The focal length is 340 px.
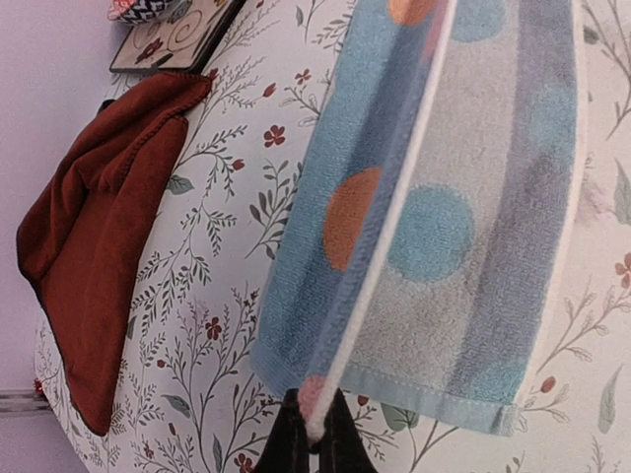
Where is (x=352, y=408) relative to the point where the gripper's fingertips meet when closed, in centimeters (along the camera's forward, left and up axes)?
(5.7, -1.9, -3.6)

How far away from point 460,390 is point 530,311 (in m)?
0.05

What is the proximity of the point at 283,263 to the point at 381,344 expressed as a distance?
0.07 meters

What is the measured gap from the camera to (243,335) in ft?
0.62

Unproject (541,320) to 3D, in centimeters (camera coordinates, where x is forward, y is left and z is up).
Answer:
(11.9, -9.9, -3.9)

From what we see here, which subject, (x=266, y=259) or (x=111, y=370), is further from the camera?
(x=111, y=370)

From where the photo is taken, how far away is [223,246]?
0.21m

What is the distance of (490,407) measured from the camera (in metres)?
0.12

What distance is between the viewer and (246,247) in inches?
7.84

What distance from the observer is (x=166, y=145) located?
0.24m

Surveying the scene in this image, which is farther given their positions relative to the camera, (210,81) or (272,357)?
(210,81)

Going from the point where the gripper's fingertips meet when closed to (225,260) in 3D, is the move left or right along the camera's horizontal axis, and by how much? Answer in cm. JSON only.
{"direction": "left", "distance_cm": 5.5}

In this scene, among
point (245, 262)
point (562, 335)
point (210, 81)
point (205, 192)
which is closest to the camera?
point (562, 335)

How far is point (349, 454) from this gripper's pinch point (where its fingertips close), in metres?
0.04

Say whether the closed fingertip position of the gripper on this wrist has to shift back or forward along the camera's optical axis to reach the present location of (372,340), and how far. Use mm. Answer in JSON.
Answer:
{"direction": "forward", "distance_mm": 60}

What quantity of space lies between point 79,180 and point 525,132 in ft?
1.23

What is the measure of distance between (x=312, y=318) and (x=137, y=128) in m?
0.24

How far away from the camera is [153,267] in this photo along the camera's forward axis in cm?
23.9

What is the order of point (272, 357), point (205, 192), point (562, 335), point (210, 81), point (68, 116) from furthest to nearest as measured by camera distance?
point (68, 116) → point (210, 81) → point (205, 192) → point (272, 357) → point (562, 335)

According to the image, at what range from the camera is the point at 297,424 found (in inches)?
2.94

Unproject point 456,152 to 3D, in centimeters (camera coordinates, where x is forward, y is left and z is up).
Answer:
(15.2, -7.1, 3.9)

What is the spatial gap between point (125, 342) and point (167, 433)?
0.08 meters

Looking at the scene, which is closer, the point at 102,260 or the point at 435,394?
the point at 435,394

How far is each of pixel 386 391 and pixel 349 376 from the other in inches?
0.80

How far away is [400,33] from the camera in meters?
0.16

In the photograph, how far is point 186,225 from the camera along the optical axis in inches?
9.02

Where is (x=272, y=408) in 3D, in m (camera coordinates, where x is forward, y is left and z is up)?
(0.170, 0.022, -0.099)
